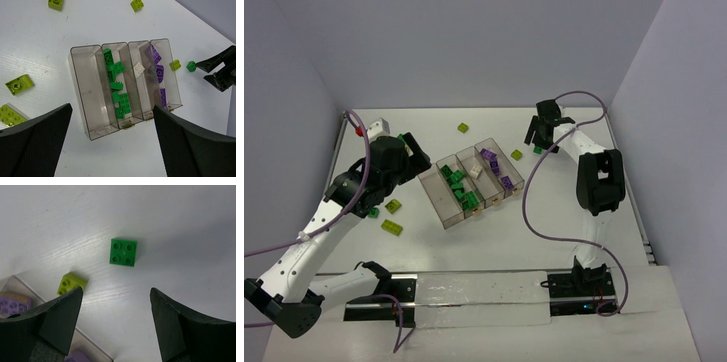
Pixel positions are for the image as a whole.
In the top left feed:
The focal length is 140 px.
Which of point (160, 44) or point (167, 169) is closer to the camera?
point (167, 169)

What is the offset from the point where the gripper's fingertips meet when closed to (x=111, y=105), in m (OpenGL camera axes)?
(-0.011, -0.026, -0.240)

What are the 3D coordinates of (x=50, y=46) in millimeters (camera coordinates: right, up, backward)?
(-173, 111, -370)

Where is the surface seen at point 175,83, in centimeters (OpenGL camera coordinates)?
(19.2, 2.1, -47.9)

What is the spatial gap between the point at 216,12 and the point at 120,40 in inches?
17.30

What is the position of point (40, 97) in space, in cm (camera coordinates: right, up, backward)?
(-19.3, -2.0, -35.7)

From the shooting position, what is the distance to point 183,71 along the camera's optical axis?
0.57 meters

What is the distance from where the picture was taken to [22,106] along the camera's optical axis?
1.119 ft

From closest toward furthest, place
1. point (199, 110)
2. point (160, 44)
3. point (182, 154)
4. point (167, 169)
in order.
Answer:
point (182, 154) → point (167, 169) → point (160, 44) → point (199, 110)

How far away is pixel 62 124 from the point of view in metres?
0.13

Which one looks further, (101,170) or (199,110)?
(199,110)

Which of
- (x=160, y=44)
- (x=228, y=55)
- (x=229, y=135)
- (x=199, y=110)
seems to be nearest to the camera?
(x=228, y=55)

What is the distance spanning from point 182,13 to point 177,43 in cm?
13.1

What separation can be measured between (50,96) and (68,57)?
11.1 centimetres

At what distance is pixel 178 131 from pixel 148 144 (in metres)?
0.43

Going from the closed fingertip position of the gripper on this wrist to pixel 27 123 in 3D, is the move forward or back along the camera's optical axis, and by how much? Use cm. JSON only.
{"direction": "back", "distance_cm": 5.7}

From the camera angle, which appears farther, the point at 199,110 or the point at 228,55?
the point at 199,110

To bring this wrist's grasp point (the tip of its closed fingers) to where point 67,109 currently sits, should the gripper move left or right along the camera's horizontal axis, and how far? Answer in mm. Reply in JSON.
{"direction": "left", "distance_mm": 43}

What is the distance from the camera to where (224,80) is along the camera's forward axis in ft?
1.43

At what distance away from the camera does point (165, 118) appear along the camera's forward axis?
0.11 m

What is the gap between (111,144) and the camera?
0.43m

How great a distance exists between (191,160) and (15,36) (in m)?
0.42

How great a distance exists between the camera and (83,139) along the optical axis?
1.303 ft

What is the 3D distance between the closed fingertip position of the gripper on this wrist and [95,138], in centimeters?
22.3

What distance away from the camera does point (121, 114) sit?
1.374 ft

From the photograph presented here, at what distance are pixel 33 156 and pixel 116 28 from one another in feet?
1.43

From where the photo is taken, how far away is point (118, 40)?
1.486 ft
